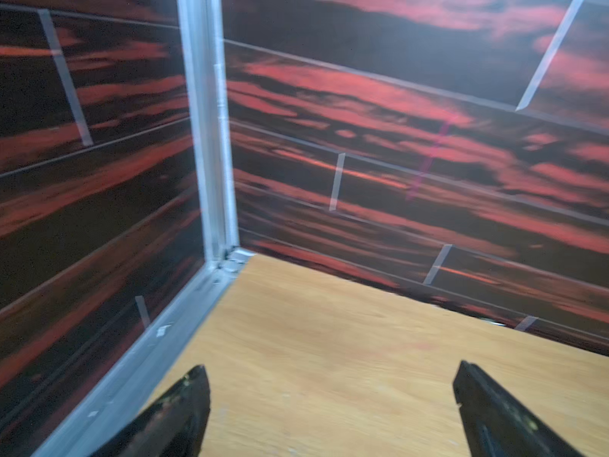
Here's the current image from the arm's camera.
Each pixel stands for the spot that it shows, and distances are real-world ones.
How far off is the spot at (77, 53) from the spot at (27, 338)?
About 10.9in
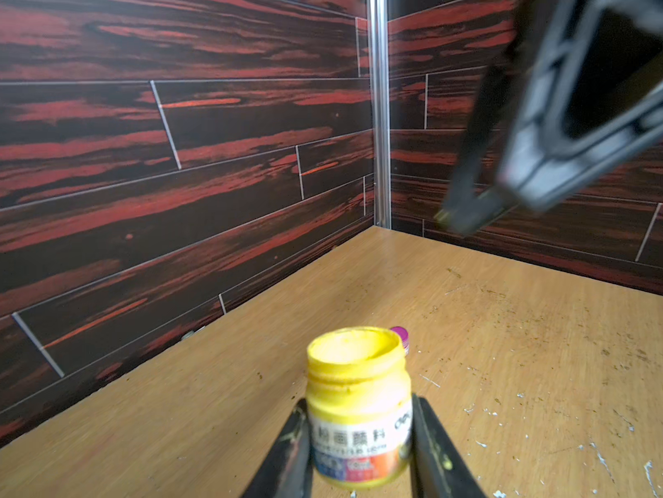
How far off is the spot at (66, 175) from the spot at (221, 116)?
About 8.3in
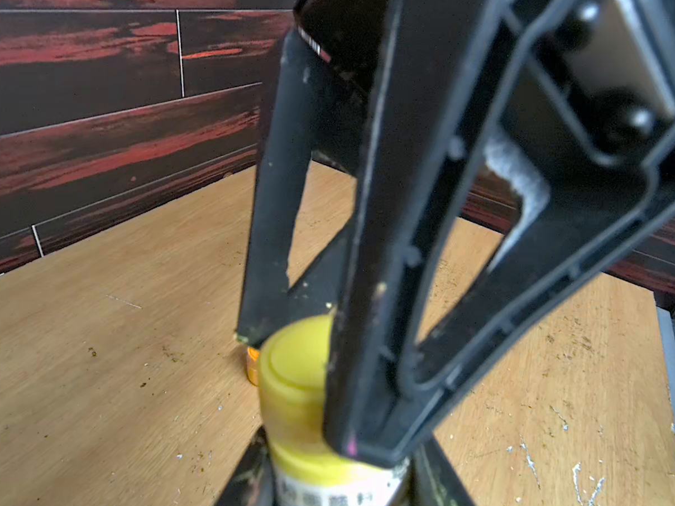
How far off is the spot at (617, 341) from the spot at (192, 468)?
About 19.5in
